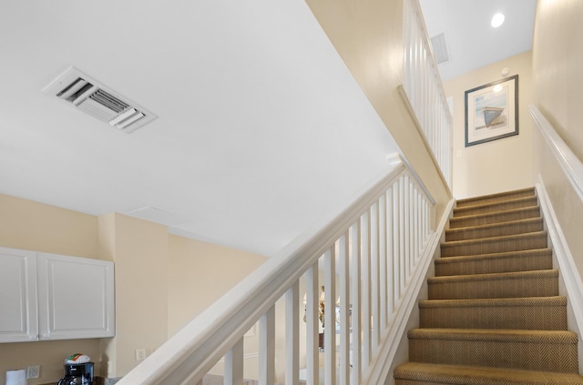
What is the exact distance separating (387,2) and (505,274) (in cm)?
163

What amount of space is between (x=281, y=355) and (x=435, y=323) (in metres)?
3.97

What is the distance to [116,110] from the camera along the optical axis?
223 cm

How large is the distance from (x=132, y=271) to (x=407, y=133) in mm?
2983

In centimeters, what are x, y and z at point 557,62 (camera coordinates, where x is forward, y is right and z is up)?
(220, 148, 72)

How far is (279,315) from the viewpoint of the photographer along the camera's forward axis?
604 centimetres

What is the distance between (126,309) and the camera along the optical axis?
3799mm

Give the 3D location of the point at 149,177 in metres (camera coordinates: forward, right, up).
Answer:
(3.08, -1.10, 0.11)

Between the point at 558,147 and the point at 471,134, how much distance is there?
3744mm

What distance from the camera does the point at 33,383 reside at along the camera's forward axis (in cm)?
325

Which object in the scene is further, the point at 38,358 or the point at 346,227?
the point at 38,358

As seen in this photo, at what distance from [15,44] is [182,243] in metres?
3.51

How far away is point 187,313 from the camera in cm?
498

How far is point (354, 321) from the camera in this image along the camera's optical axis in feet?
4.70

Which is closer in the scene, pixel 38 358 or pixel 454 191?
pixel 38 358

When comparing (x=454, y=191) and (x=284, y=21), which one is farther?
(x=454, y=191)

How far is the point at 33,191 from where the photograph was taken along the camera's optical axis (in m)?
3.32

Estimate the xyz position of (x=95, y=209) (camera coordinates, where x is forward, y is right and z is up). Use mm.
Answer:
(3781, -1870, -165)

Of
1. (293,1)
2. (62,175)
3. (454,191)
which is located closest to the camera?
(293,1)

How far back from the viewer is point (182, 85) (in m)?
1.99

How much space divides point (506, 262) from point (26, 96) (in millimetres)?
2944

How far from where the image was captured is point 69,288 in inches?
132

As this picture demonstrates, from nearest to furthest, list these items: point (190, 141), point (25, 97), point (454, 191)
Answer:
point (25, 97), point (190, 141), point (454, 191)
